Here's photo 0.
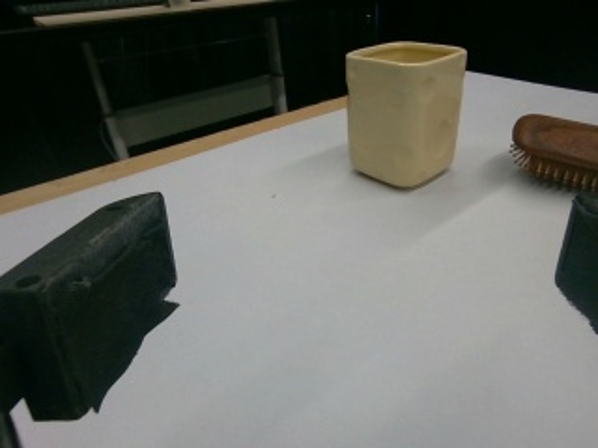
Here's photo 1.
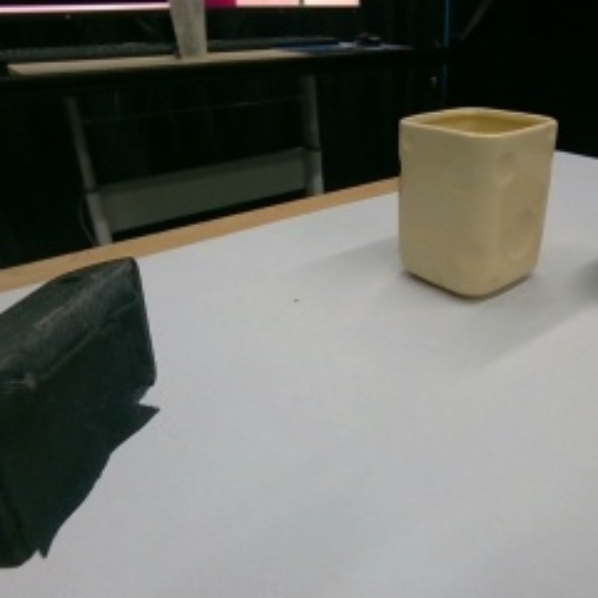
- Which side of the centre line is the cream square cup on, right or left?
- Right.
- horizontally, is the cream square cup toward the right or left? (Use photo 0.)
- Right.
